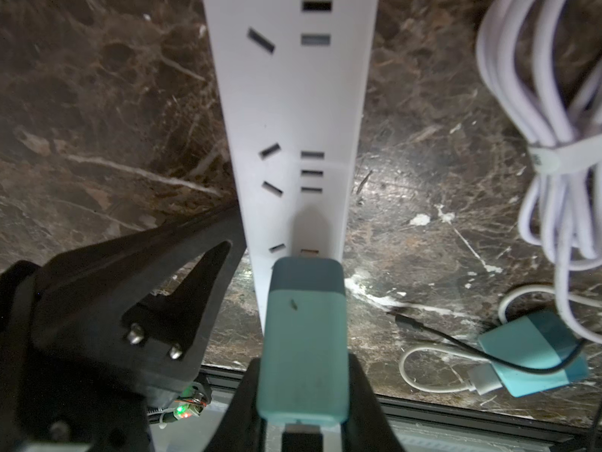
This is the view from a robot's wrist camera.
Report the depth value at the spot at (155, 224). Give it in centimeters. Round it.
That's 16 centimeters.
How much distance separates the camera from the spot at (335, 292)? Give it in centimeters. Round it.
The camera is 8 centimeters from the spot at (335, 292).
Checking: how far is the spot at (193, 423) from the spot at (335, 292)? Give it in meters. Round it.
0.48 meters
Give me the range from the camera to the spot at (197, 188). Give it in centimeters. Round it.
Maybe 14 centimeters.
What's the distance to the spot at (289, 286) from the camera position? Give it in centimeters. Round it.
Approximately 9 centimeters.
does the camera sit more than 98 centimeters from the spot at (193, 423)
No
